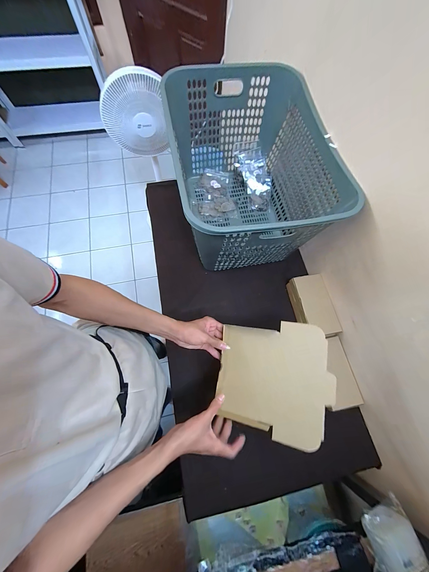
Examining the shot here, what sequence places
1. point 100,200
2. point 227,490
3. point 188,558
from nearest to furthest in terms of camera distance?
1. point 227,490
2. point 188,558
3. point 100,200

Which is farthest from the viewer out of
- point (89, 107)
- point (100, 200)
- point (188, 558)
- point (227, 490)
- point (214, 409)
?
point (89, 107)

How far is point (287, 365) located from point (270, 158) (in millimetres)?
765

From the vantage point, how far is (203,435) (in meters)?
0.415

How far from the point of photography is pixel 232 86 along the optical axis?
0.676 metres

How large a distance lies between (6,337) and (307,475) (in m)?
0.748

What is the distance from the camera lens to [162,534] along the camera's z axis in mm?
735

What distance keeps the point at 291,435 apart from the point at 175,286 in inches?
21.45

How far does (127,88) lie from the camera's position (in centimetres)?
85.6

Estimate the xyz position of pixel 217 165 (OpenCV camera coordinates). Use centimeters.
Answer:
(1.1, -50.6, 88.9)

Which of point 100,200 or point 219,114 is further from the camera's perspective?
point 100,200

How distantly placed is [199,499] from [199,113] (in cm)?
116.0

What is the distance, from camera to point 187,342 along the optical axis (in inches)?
19.38

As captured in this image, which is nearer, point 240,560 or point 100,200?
point 240,560

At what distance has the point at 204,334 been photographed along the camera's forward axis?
0.489 meters

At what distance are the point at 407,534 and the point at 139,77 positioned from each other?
5.130ft

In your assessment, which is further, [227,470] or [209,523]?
[209,523]

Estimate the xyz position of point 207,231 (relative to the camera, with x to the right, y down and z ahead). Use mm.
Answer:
(-15, -115, 444)

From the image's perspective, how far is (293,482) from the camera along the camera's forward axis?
57.2 centimetres

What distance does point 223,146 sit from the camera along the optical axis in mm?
841

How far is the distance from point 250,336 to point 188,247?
41.3 centimetres

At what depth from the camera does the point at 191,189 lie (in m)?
0.885

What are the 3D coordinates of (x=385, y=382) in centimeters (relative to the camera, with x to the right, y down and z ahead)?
(47.9, 27.2, 59.4)
